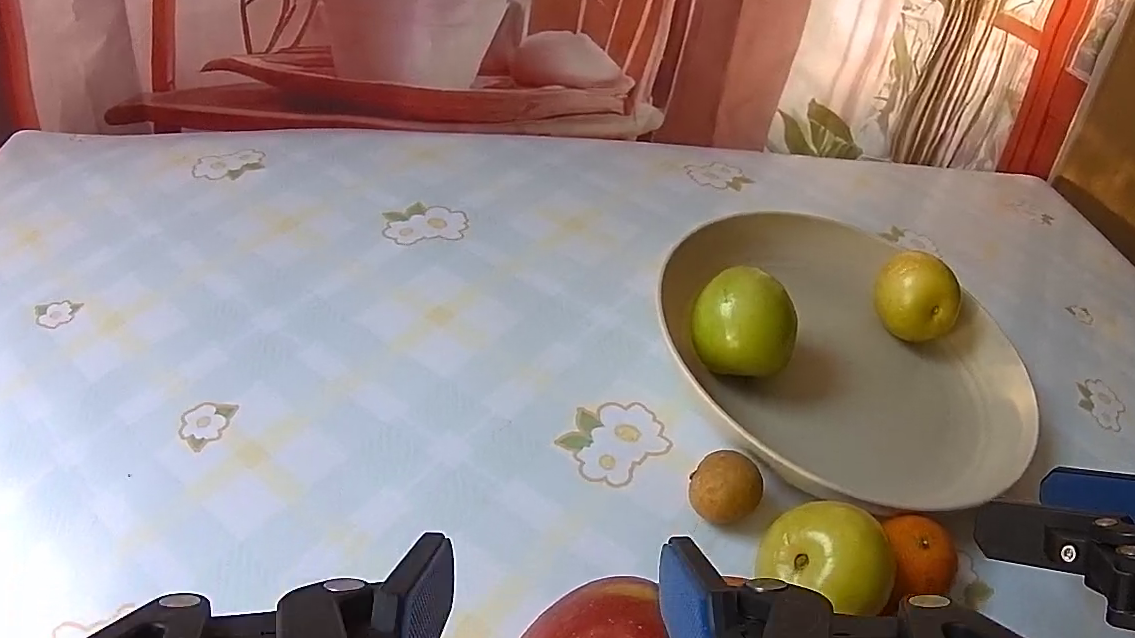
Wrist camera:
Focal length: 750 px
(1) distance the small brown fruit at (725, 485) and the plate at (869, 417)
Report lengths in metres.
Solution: 0.104 m
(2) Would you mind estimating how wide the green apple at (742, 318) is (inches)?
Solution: 1.8 in
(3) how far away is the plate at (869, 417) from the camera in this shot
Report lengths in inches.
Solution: 12.9 in
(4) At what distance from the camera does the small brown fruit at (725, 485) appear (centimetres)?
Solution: 27.0 cm
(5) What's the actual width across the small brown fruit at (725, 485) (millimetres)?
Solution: 27 mm
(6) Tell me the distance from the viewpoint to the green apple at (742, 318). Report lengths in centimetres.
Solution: 30.6 cm
